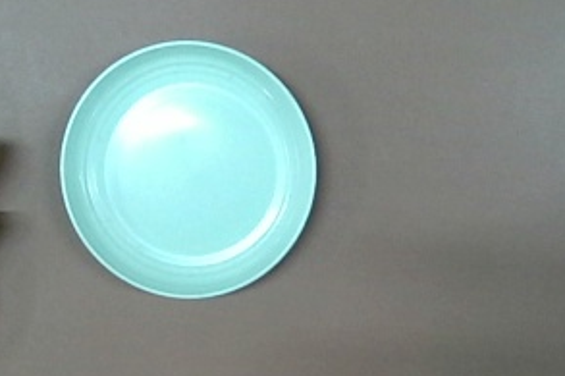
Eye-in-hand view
Q1. right or left: to end up in the horizontal centre of the frame, which way does the mint-green plate at pixel (189, 157) move?
A1. right

Q2. Quick check: is the mint-green plate at pixel (189, 157) more than 320mm wide? Write 1 for yes and 0 for no.
A2. 0

